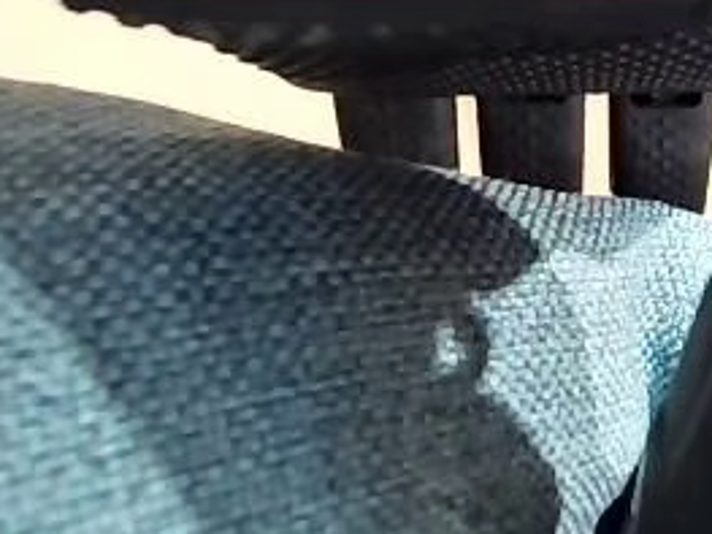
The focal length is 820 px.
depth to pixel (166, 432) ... 9 cm.
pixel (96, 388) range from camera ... 9 cm.
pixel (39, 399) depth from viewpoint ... 8 cm.
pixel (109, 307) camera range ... 9 cm.
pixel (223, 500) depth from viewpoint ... 9 cm.
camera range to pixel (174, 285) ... 9 cm.
